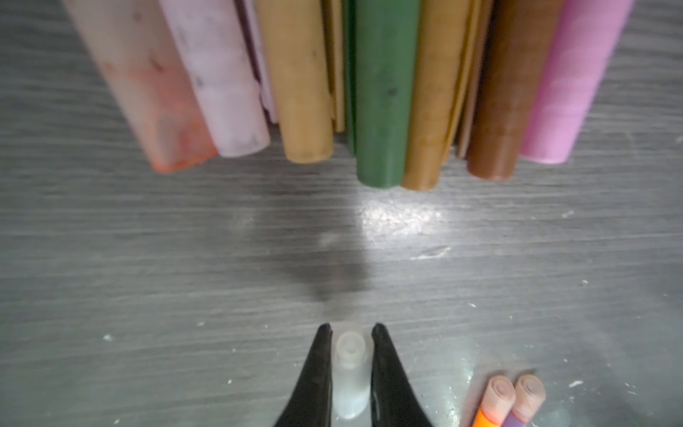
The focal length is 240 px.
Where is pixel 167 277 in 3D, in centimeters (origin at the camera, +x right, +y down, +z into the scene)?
(-6.8, 2.5, 8.8)

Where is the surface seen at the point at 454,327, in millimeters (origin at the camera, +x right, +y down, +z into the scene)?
(56, 62, 129)

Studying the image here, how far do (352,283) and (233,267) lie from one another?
0.157 ft

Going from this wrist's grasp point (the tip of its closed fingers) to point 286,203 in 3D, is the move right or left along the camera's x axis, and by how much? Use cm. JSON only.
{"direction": "left", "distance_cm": 2.0}

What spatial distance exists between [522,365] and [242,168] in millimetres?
210

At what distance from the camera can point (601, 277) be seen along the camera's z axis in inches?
4.91

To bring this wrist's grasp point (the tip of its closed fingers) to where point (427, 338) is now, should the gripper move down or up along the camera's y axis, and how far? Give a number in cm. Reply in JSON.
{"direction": "down", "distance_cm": 1.8}

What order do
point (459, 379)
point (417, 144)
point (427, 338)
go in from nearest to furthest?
point (417, 144) → point (427, 338) → point (459, 379)

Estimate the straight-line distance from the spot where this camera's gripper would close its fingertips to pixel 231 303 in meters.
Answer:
0.050

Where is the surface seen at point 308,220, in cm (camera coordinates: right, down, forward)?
(-1.5, 0.5, 8.4)

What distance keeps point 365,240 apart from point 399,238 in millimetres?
13

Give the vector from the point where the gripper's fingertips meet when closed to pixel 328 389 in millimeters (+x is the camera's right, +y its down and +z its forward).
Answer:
(-5, -5, -31)

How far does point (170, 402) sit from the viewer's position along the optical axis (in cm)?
12.8

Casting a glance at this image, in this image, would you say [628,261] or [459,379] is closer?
[628,261]

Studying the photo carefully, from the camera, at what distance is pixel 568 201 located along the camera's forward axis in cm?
9.6

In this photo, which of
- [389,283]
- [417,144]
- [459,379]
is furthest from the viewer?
[459,379]

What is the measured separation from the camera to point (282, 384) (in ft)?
0.442

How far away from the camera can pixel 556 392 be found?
19.6 centimetres

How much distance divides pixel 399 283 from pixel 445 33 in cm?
8.7

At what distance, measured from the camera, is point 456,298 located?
117 millimetres

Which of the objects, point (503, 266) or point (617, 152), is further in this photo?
point (503, 266)

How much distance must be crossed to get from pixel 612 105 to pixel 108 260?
17.6 cm

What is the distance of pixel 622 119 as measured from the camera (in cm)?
8.1

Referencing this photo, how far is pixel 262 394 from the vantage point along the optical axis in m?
0.137

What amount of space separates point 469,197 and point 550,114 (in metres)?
0.033

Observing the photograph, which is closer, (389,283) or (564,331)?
(389,283)

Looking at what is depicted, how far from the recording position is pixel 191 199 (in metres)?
0.075
